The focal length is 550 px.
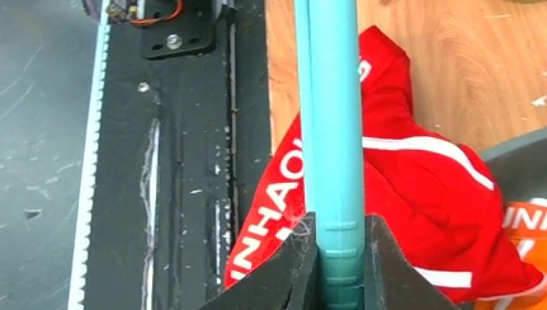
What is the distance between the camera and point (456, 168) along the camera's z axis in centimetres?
33.5

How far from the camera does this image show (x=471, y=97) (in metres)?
0.438

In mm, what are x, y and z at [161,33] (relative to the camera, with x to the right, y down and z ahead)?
(-102, -115, 542)

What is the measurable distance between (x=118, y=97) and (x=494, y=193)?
1.146 ft

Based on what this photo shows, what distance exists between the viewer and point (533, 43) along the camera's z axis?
1.452 ft

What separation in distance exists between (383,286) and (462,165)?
264 millimetres

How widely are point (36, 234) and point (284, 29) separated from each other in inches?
10.85

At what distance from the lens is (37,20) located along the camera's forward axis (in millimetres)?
597

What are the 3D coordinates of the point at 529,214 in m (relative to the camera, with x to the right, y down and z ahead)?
(0.175, 0.040, 0.349)

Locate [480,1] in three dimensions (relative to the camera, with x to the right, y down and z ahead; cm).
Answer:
(18.9, -14.0, 47.5)

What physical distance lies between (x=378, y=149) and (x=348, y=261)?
276 millimetres

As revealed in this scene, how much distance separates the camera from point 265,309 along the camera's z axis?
0.282ft

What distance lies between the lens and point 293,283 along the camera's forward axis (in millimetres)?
97

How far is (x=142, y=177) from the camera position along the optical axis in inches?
19.01

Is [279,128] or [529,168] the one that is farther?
[279,128]

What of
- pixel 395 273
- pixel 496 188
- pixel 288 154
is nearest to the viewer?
pixel 395 273

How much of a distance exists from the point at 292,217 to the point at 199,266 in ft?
0.333

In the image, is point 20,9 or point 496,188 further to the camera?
point 20,9

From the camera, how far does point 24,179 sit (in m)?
0.514

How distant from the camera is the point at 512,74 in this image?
1.432ft

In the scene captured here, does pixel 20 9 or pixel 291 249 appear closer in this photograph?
pixel 291 249

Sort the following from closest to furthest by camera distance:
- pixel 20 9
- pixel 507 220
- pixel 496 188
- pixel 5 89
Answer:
pixel 496 188 < pixel 507 220 < pixel 5 89 < pixel 20 9

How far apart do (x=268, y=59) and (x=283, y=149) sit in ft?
0.427
